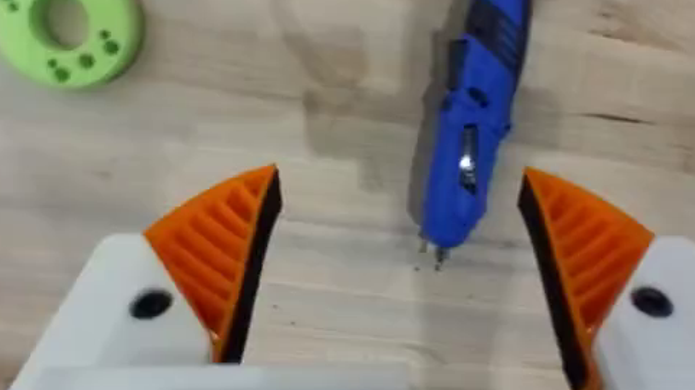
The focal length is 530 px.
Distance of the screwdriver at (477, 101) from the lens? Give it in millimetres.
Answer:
Approximately 352 mm.
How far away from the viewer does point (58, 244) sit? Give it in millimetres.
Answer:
Approximately 422 mm.
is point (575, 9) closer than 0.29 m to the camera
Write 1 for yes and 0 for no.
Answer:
0
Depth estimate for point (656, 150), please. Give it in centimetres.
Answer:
Approximately 40.6 cm.
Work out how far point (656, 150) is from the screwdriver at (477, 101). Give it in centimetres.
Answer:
Approximately 17.2 cm.
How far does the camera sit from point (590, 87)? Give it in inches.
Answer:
Approximately 15.3 in.
